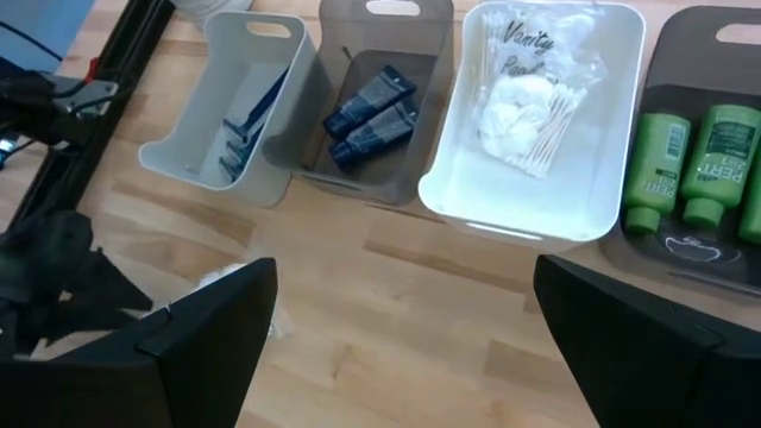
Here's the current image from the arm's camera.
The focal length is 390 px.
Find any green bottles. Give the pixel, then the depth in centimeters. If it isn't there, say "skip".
[702, 150], 30.2 centimeters

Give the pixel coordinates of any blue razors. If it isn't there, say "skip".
[244, 125]

